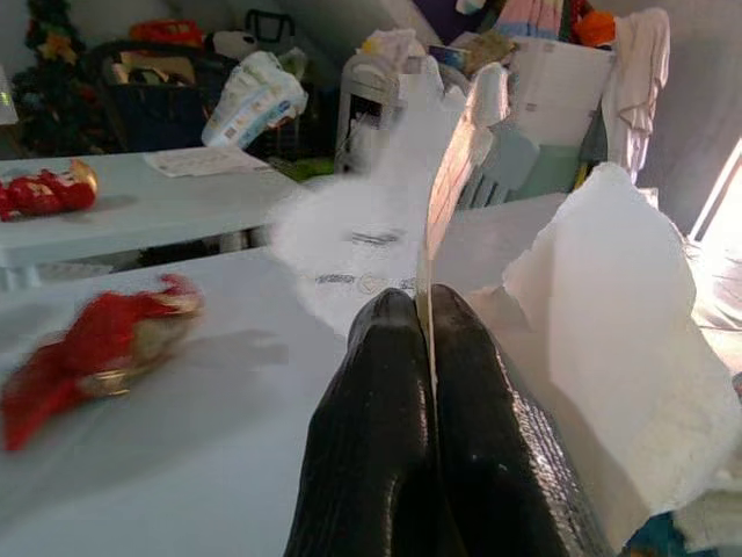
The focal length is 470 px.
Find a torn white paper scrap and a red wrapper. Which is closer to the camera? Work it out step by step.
Torn white paper scrap: at (611, 353), depth ≈ 9.5 cm
Red wrapper: at (122, 335), depth ≈ 19.7 cm
Depths: 9.5 < 19.7
Answer: torn white paper scrap
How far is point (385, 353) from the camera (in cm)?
6.8
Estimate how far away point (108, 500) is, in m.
0.172
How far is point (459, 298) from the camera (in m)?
0.097
